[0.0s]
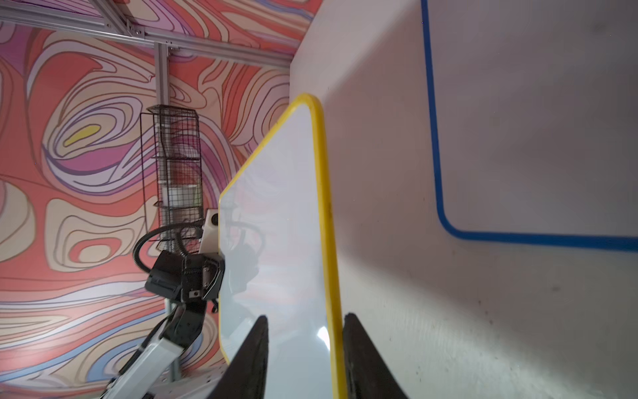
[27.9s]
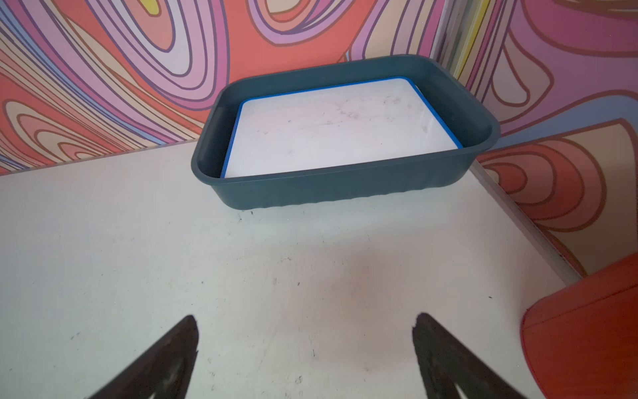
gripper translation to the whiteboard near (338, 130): Right by 1.6 inches, up by 1.0 inches, forward by 10.7 inches.
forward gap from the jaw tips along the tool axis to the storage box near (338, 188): 7.0 inches.
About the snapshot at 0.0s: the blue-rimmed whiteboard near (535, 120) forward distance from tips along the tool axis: 2.5 inches.
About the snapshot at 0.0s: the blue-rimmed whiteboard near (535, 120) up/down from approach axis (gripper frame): Up by 2.7 inches.
